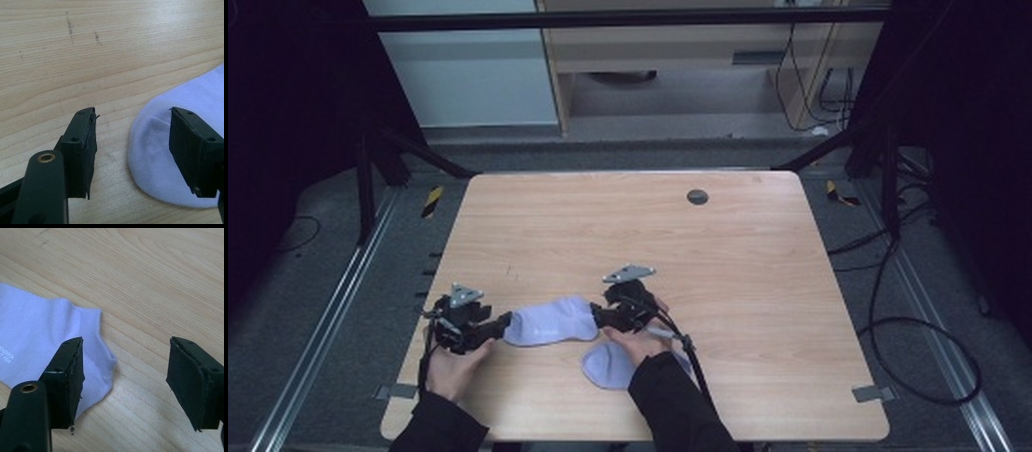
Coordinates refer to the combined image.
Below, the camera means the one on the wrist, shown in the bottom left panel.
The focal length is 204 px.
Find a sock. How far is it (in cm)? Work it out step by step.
Location: (18, 334)
Edge pixels: (8, 386), (50, 298)
Size in the image = sqrt((50 - 8)^2 + (386 - 298)^2) = 98 px
Real size ≈ 8.3 cm
Distance = focal length * real size / size in the image = 204 * 8.3 / 98 = 17.3 cm
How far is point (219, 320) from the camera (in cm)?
15.8
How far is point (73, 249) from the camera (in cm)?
22.7
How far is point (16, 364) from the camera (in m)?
0.154
